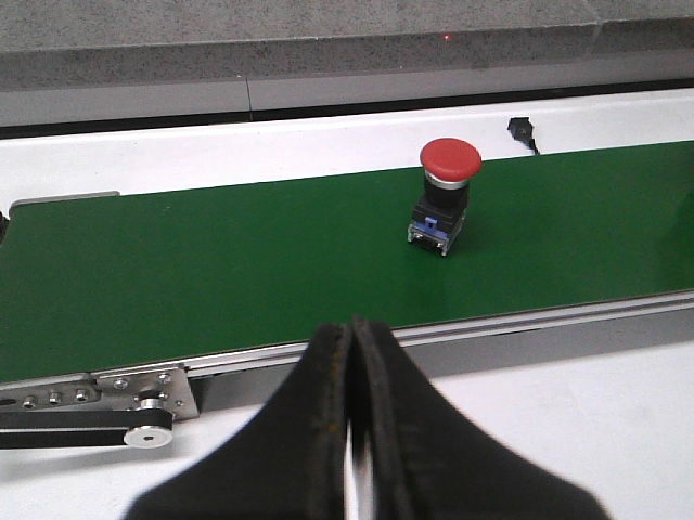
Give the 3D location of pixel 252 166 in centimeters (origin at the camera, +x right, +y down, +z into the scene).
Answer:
(-9.6, -7.0, 53.5)

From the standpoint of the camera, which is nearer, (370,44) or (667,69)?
(370,44)

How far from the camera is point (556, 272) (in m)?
0.361

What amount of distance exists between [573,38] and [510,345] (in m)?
0.352

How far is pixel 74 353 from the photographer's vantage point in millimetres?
315

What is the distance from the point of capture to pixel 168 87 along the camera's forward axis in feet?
1.792

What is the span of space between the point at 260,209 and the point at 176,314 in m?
0.103

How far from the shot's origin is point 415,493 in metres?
0.061

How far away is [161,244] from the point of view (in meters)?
0.373

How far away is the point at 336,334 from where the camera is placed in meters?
0.111

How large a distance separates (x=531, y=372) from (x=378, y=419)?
34.3cm

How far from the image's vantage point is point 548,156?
17.47 inches

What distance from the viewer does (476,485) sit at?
0.061 m

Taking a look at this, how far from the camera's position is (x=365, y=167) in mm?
539

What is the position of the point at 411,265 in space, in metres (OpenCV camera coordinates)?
(0.043, 0.020, 0.363)

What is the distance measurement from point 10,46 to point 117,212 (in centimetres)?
23.7

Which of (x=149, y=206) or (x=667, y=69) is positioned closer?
(x=149, y=206)

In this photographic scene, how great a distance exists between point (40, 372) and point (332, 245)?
19.2 cm

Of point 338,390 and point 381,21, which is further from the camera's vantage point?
point 381,21

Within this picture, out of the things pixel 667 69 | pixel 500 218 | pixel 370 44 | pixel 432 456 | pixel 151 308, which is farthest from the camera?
pixel 667 69

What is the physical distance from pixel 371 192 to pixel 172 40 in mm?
256

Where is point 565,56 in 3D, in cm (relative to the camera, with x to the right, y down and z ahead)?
(23.7, -19.5, 58.3)

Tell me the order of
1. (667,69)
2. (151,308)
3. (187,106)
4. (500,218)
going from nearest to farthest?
(151,308) → (500,218) → (187,106) → (667,69)
